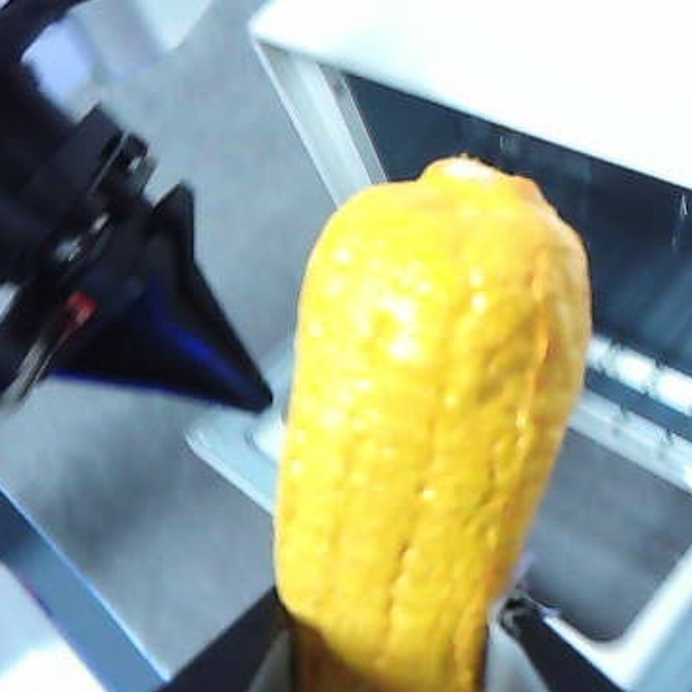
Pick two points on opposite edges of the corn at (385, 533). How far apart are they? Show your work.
Actual size ≈ 3.3 cm
Endpoints: (274, 520), (519, 550)
Apparent size = √((519 − 274)² + (550 − 520)²) = 247 px
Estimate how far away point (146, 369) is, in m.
0.351
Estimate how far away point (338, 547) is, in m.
0.108
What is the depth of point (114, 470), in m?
0.566
